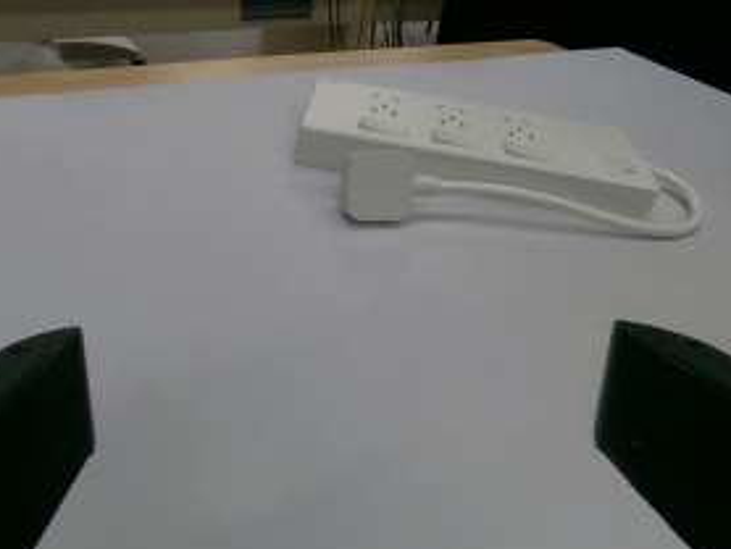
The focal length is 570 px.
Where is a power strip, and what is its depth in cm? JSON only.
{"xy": [571, 161], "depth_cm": 34.0}
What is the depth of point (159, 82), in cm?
47.0
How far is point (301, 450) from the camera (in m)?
0.20
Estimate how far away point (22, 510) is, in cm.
7.6
